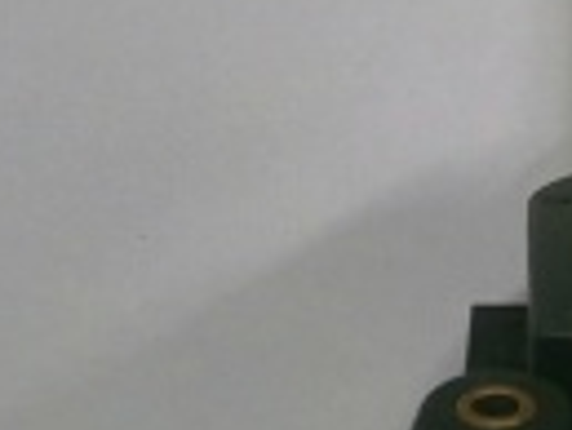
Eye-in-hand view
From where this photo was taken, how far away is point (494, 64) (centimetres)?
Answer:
12.3
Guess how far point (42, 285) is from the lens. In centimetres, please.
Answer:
11.4
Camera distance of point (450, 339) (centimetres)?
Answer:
11.0
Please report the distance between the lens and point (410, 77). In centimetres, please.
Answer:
12.3
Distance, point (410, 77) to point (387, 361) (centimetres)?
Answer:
3.7
